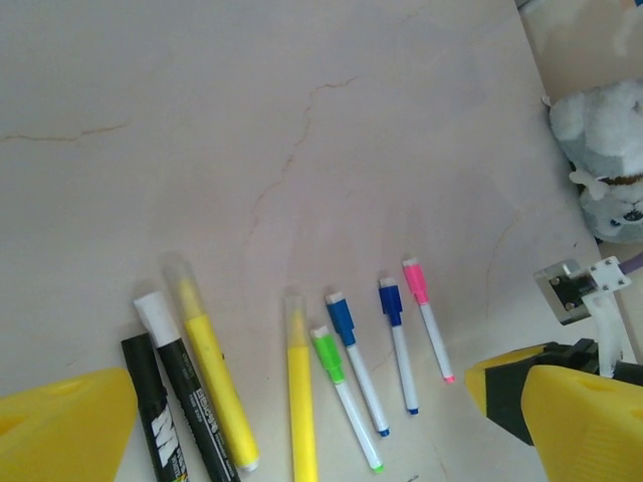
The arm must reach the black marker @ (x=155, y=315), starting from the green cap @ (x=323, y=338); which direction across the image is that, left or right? Left
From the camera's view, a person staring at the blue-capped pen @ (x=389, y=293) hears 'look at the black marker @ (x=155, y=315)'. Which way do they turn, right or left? Left
